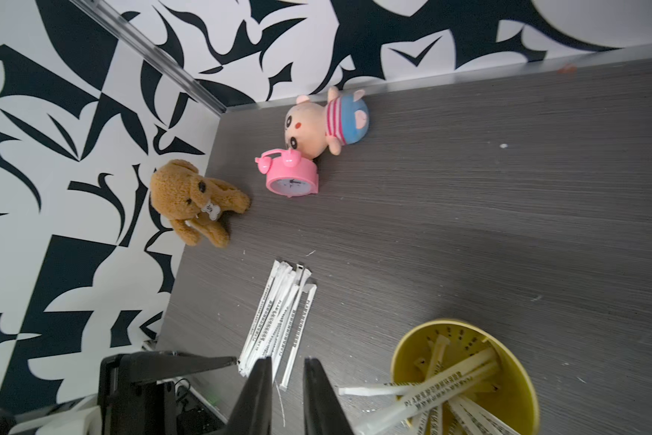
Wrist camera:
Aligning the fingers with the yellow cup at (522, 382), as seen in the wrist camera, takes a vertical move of 13.5 cm down.
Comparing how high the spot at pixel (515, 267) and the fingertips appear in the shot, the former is higher.
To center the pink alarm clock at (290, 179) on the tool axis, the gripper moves 0.5 cm to the left and 5.0 cm down.
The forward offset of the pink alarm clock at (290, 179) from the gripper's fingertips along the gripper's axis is 40.1 cm.
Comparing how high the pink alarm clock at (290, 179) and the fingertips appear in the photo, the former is higher.
